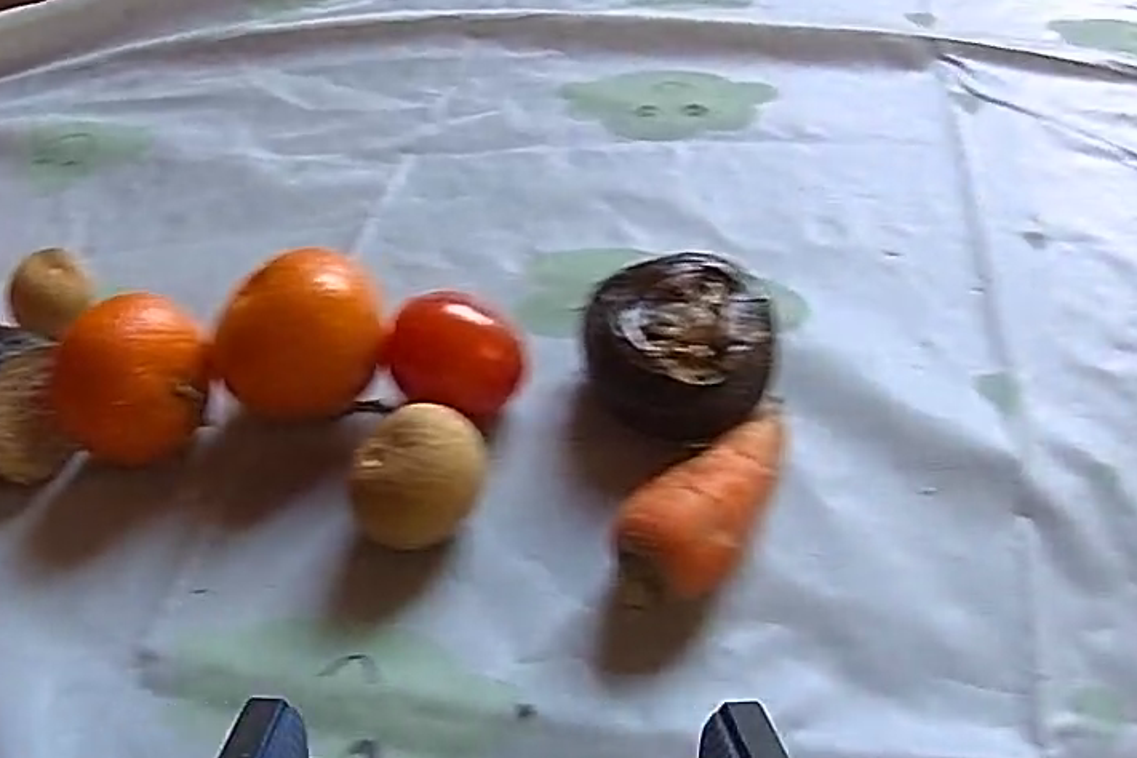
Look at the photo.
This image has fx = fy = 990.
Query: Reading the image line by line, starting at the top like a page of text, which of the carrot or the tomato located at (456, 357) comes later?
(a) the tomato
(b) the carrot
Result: b
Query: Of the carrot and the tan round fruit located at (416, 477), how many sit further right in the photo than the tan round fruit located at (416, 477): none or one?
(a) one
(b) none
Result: a
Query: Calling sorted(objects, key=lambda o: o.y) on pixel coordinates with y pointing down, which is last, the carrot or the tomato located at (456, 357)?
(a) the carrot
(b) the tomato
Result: a
